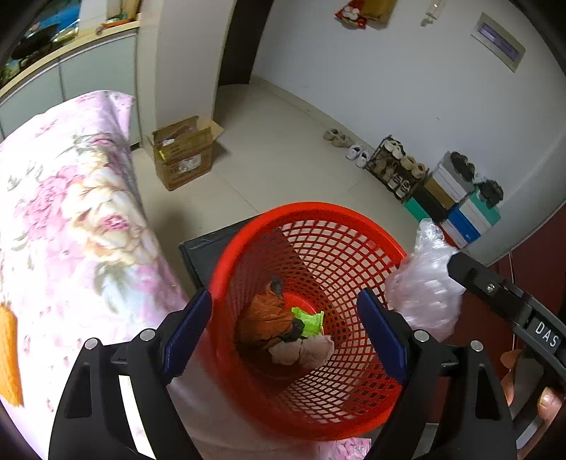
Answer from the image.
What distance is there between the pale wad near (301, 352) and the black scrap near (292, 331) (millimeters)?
about 35 mm
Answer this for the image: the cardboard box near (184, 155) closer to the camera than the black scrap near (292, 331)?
no
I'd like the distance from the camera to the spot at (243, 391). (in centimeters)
about 10.6 cm
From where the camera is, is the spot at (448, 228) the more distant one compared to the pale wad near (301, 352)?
yes
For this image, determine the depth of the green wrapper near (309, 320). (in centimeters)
about 29.8 cm
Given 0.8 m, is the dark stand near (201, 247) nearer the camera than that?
yes
